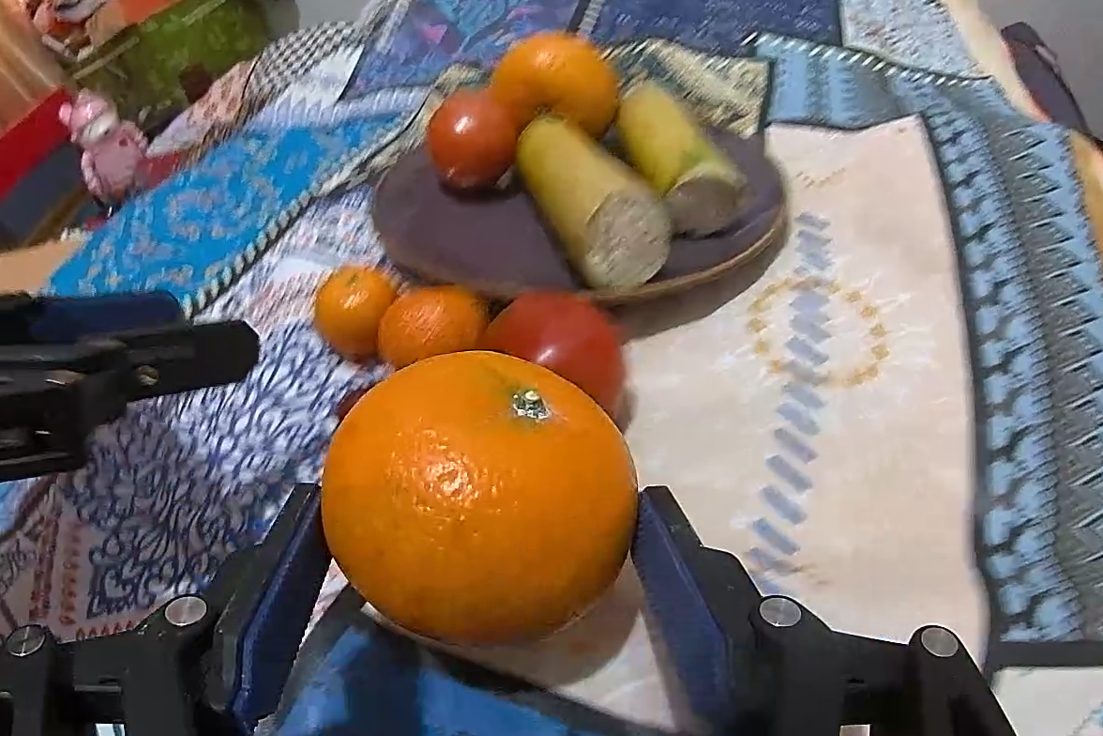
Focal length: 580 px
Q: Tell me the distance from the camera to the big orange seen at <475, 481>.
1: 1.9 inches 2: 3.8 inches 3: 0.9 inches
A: 2: 3.8 inches
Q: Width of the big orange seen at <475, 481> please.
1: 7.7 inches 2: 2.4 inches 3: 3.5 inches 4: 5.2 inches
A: 2: 2.4 inches
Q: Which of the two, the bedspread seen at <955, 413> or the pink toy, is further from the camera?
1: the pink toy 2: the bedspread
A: 1: the pink toy
